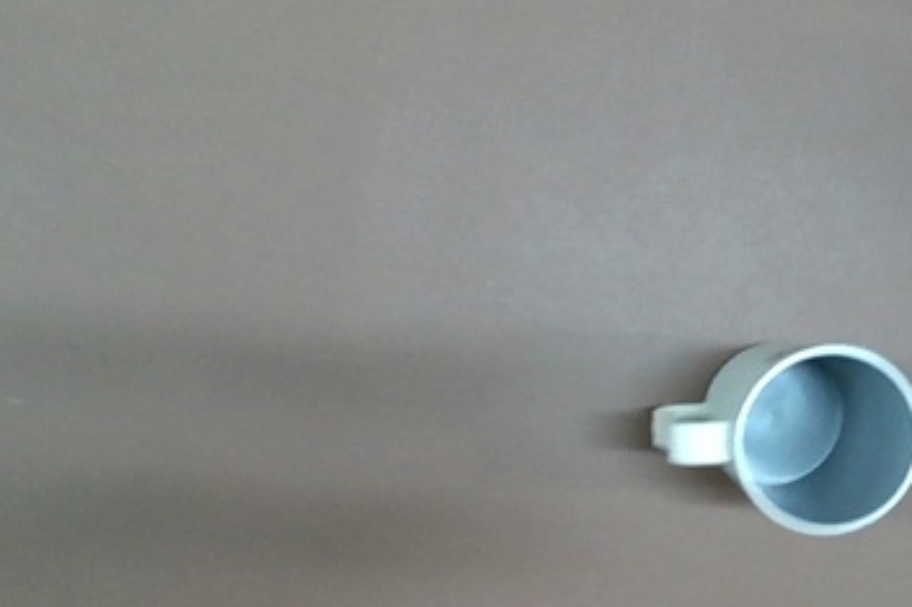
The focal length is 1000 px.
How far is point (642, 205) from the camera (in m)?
0.498
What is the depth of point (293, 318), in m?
0.492
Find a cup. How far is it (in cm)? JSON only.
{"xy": [812, 424], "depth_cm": 50.9}
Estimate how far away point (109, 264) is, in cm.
48.1
